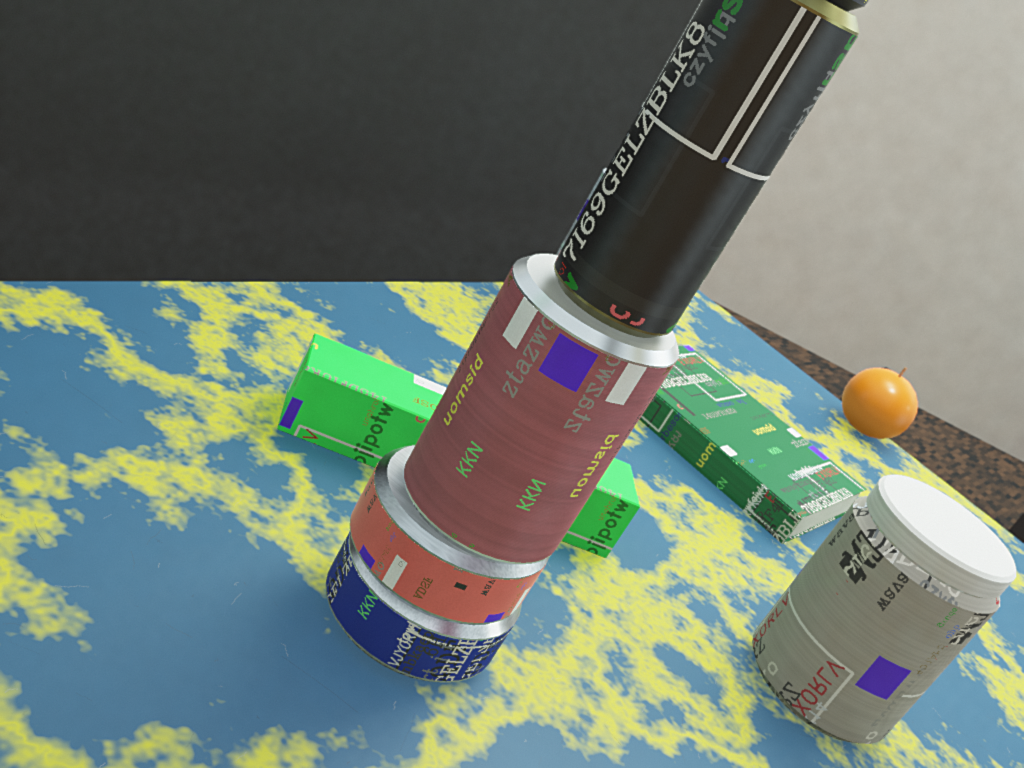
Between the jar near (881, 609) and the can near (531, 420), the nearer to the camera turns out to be the can.
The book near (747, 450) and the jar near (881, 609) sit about 256mm from each other.
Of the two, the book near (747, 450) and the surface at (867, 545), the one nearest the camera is the surface at (867, 545).
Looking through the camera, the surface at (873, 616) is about 574mm away.
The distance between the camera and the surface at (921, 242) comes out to 4078mm.
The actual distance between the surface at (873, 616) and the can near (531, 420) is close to 249mm.
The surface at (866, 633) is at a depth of 577mm.
